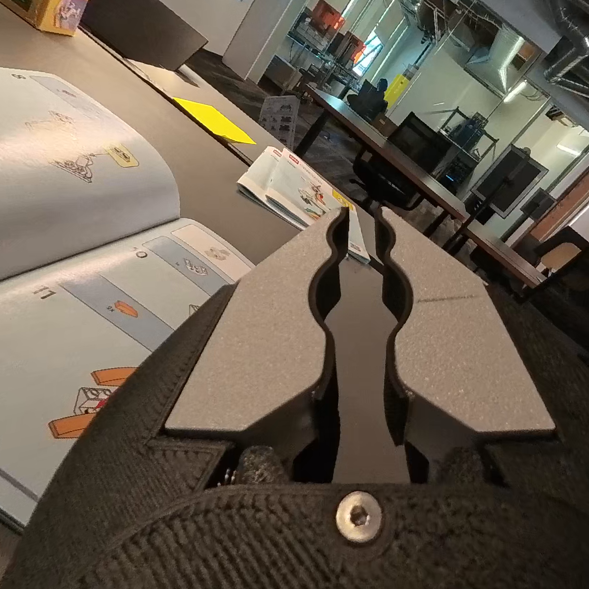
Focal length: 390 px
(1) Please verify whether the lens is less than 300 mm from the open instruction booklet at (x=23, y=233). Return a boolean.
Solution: true
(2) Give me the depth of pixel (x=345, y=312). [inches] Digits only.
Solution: 12.1
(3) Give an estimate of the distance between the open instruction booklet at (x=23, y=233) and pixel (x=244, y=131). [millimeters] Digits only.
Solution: 385
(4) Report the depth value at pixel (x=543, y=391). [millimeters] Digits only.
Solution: 66
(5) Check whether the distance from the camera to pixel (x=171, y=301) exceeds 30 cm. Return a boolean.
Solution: false
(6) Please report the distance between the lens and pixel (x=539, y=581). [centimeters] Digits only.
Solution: 4.5
